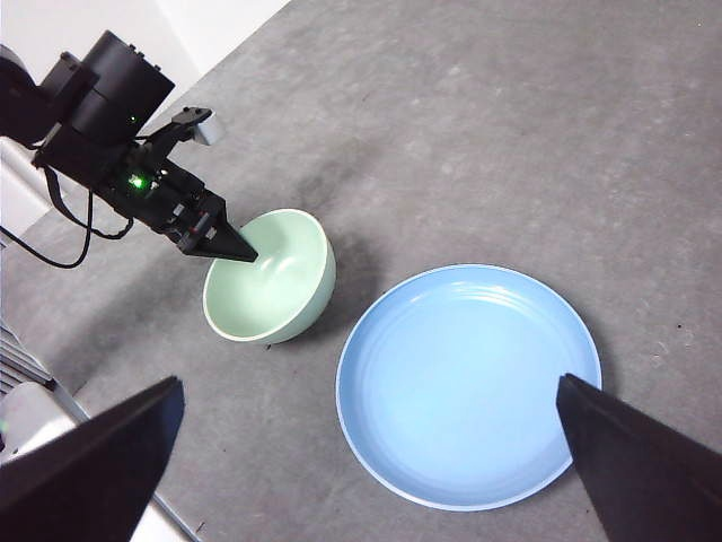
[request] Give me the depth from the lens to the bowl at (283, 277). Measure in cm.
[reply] 51.8
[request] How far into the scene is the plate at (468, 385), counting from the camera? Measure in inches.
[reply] 15.8
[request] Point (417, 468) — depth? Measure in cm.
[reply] 37.4
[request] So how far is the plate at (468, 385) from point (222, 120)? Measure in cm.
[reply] 56.1
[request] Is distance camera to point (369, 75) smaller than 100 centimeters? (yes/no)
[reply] Yes
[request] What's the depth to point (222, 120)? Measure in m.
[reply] 0.760
